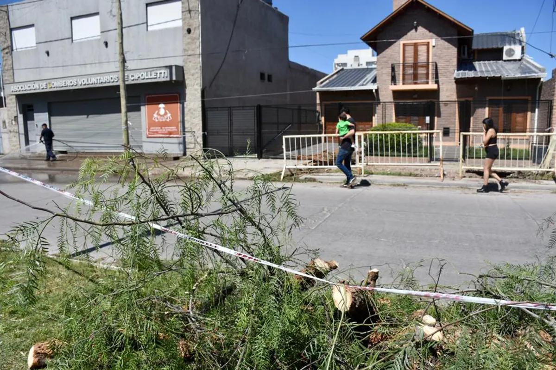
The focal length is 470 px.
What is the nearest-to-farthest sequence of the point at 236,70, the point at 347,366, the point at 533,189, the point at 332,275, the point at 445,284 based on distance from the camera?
1. the point at 347,366
2. the point at 332,275
3. the point at 445,284
4. the point at 533,189
5. the point at 236,70

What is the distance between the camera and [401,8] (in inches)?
989

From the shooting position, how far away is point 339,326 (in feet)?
8.52

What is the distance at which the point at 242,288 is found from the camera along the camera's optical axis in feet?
9.62

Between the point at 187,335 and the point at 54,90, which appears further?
the point at 54,90

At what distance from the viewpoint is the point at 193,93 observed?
21375mm

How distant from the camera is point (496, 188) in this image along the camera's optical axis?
36.2ft

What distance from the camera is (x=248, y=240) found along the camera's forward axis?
10.8ft

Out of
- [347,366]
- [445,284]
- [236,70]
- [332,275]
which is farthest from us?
[236,70]

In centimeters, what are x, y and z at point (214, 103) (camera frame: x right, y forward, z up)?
(-298, 2208, 385)

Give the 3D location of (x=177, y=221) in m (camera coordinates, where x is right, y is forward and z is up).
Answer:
(-0.69, 3.23, -0.25)

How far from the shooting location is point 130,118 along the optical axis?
23641 mm

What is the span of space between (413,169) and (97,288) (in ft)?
38.2

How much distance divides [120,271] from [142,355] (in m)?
0.85

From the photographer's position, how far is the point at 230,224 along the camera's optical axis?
3197 millimetres

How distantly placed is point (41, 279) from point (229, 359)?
2788 millimetres

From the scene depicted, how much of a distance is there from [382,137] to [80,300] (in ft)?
41.4

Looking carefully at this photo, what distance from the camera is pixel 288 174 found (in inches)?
545

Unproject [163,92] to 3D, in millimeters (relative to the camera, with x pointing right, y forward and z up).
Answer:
(-5450, 22281, 4393)

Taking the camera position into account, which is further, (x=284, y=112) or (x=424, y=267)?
(x=284, y=112)

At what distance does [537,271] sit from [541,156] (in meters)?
10.8

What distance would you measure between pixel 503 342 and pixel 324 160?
11.8 metres

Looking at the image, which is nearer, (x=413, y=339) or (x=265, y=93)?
(x=413, y=339)
